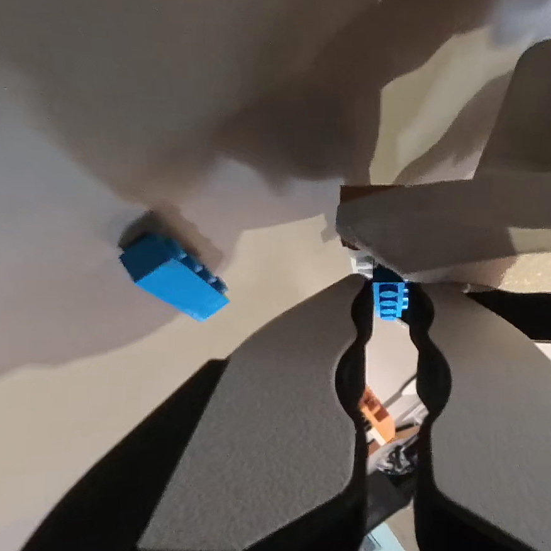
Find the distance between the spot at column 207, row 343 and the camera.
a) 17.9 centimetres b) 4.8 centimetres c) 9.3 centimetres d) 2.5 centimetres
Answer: a) 17.9 centimetres
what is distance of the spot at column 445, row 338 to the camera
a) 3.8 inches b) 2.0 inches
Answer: a) 3.8 inches
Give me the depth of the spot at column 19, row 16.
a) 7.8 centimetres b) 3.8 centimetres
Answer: a) 7.8 centimetres
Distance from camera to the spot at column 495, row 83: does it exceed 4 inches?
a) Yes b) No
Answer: a) Yes
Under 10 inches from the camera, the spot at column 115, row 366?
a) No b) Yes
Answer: b) Yes
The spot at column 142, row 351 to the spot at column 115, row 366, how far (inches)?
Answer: 0.3 inches
